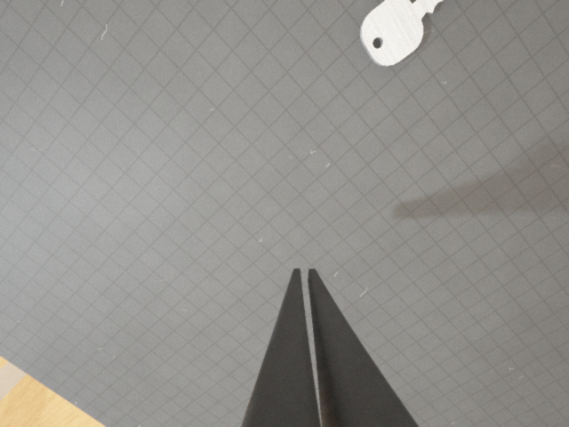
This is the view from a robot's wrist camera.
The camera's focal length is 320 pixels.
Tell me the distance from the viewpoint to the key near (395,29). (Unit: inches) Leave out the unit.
4.6
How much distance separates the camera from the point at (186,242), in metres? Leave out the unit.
0.155
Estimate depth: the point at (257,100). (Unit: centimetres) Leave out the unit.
13.2
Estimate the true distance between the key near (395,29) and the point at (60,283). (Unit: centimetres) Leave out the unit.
19.6
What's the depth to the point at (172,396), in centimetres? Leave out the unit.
19.0
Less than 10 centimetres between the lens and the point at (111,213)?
nope
